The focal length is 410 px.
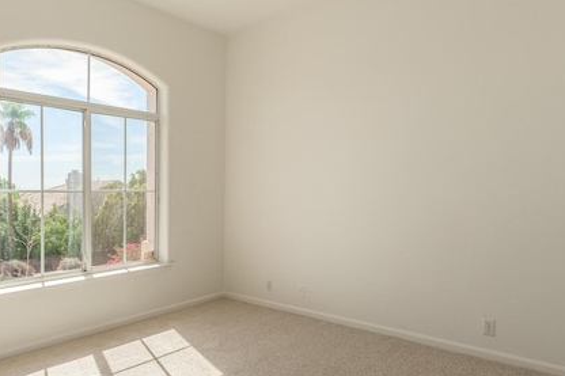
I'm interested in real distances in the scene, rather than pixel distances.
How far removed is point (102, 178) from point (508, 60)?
11.3ft

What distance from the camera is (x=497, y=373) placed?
2874 millimetres

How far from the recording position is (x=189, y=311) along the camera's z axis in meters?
4.17

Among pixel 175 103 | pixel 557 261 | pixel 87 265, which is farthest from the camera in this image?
pixel 175 103

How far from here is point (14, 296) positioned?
2.97 m

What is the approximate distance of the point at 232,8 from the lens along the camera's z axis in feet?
13.3

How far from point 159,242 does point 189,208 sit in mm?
472

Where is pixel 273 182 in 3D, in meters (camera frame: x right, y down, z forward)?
(-0.11, -0.06, 4.34)

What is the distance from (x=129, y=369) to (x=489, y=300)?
8.66 ft

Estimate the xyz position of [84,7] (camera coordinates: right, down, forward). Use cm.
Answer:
(-168, -153, 340)

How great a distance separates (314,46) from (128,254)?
8.90 ft

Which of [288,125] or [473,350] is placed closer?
[473,350]

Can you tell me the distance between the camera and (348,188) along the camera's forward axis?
3.82 metres

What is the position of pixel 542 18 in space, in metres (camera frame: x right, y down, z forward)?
(1.76, -1.16, 2.94)

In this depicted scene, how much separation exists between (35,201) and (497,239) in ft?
11.7

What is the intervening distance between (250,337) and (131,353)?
0.96 metres

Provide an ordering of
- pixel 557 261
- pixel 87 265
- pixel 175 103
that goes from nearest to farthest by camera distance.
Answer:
pixel 557 261 → pixel 87 265 → pixel 175 103

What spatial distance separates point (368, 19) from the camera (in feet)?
12.1

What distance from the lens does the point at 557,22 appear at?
2886mm

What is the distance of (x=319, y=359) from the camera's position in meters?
3.05

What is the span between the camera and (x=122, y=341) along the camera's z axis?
3.32 meters

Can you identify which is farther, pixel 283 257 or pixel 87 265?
pixel 283 257

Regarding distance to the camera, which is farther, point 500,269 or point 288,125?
point 288,125
